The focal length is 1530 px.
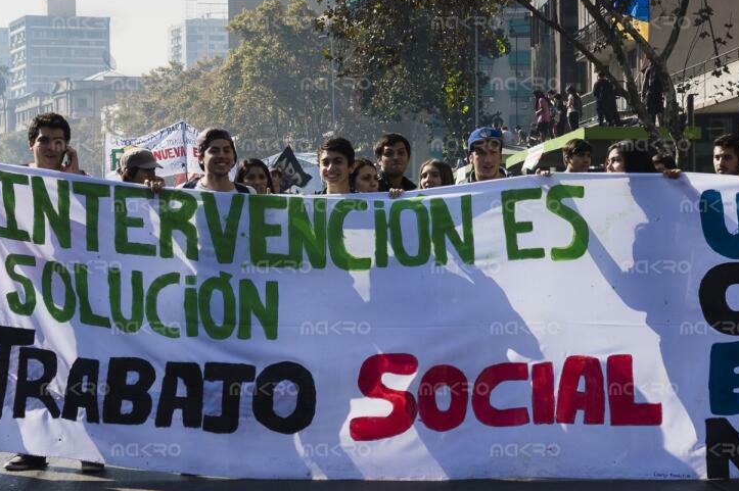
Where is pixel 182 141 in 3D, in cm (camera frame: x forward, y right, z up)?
(3252, -399, 222)

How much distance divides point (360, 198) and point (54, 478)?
7.23 ft

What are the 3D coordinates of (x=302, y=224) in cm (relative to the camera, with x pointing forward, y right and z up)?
(821, -36, 12)

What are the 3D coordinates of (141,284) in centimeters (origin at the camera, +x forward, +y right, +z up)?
(804, -120, -21)

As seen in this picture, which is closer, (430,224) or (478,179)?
(430,224)

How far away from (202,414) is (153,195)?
1225 mm

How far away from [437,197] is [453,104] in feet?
65.4

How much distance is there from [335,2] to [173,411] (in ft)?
68.4

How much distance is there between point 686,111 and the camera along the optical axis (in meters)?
40.3

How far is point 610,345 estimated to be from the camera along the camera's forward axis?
26.0 ft

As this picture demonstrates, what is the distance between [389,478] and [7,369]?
80.8 inches

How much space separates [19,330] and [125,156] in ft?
4.35

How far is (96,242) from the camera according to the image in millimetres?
8104

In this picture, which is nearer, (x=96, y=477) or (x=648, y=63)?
(x=96, y=477)

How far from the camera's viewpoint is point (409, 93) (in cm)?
5354

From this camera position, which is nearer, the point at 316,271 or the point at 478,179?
the point at 316,271

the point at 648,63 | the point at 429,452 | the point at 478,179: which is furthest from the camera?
the point at 648,63

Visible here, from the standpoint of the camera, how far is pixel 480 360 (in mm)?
7865

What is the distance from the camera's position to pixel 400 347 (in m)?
7.91

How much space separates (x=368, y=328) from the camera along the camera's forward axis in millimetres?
7969

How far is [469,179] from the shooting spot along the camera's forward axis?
18.8 metres

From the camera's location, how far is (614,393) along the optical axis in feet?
25.7

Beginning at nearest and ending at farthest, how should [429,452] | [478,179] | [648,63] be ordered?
[429,452] < [478,179] < [648,63]
